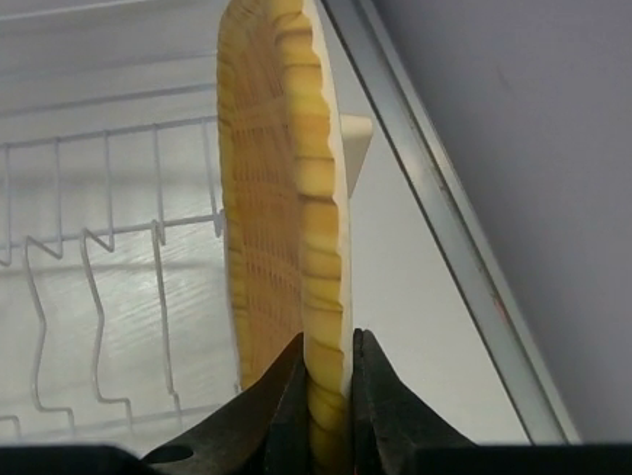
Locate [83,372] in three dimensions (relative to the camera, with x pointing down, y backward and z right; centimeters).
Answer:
(8.8, -37.7, -15.0)

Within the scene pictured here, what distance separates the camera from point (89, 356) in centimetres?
38.1

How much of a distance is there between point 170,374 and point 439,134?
296mm

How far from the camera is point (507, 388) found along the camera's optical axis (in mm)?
442

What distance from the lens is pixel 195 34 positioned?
458 millimetres

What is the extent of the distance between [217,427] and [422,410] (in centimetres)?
3.2

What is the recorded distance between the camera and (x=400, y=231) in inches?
17.83

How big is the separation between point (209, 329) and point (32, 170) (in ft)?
0.53

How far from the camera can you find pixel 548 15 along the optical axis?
35.0 centimetres

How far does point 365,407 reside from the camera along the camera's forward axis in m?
0.09

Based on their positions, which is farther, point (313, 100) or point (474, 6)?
point (474, 6)

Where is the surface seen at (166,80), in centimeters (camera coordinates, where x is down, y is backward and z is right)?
(-11.7, -44.3, -11.1)

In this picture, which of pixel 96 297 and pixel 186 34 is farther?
pixel 186 34

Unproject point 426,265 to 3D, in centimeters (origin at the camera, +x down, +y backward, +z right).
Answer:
(2.2, -45.0, 8.8)

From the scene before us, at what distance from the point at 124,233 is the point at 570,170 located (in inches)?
12.10

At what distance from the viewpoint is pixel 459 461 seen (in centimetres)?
3.2

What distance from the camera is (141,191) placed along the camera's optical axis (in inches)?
16.40

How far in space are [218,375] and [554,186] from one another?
0.27m

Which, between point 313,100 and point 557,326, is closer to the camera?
point 313,100

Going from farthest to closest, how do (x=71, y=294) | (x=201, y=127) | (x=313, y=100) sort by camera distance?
(x=201, y=127) → (x=71, y=294) → (x=313, y=100)

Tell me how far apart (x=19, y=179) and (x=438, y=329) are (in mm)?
315

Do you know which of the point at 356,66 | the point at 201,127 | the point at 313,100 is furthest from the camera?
the point at 356,66

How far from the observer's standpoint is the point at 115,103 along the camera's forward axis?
430 mm
